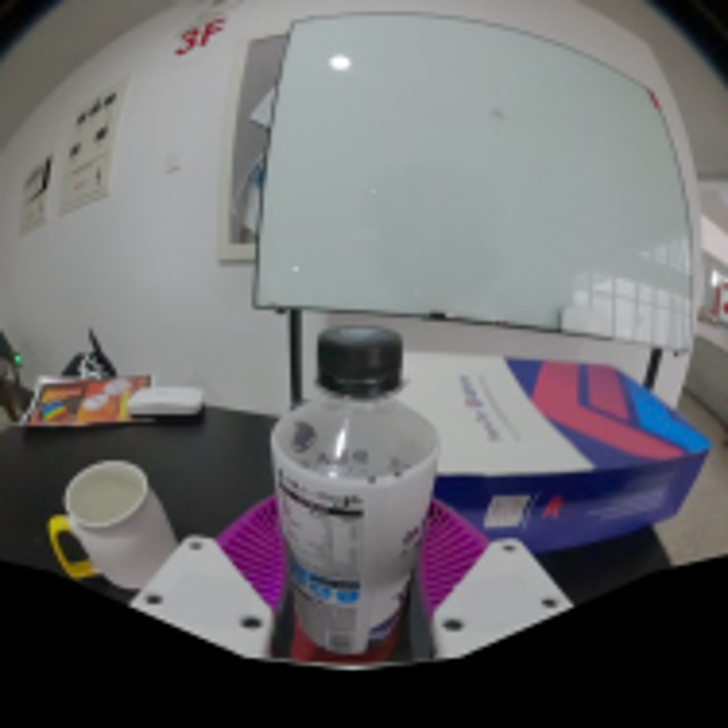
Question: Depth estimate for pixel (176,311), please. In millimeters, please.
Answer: I'd estimate 1277 millimeters.

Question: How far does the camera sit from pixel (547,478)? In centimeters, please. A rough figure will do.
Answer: Approximately 24 centimeters.

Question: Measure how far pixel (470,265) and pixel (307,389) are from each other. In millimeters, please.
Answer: It comes to 815 millimeters.

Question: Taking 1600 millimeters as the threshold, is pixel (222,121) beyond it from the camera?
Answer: Nope

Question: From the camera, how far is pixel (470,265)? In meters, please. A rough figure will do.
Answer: Looks like 0.68 meters.

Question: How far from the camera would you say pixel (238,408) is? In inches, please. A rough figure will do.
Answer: About 54 inches from the camera.

